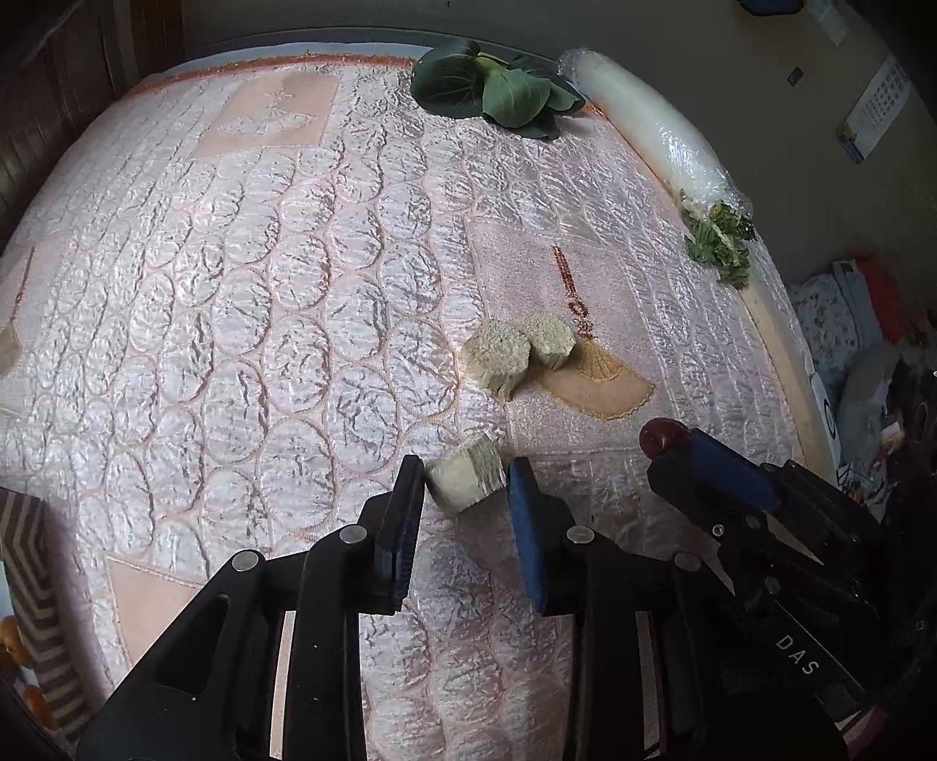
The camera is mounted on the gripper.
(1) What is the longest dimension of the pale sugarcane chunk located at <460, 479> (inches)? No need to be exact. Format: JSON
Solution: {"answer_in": 1}
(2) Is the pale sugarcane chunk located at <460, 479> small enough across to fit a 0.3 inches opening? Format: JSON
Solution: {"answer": false}
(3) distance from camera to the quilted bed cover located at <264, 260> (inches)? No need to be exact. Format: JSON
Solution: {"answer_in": 6}
